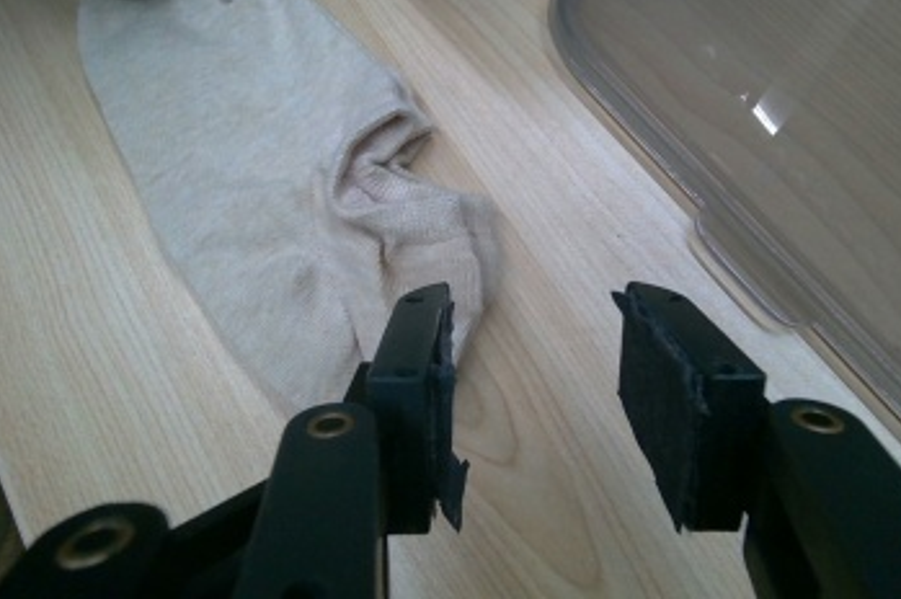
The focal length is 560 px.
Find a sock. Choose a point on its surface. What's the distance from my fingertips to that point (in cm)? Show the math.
Where the fingertips would meet: pixel (534, 321), depth ≈ 11.2 cm
Sock: pixel (277, 174), depth ≈ 17.8 cm
Ahead = object depth − fingertip depth = 17.8 − 11.2 = 6.6 cm
Right of the fingertips ≈ -7.6 cm
Down from the fingertips ≈ -4.3 cm
Straight-line distance = √(ahead² + right² + down²) = √(6.6² + (-7.6)² + (-4.3)²) = 10.9 cm
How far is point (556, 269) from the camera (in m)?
0.166
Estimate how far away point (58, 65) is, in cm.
19.4
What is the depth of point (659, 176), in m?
0.174
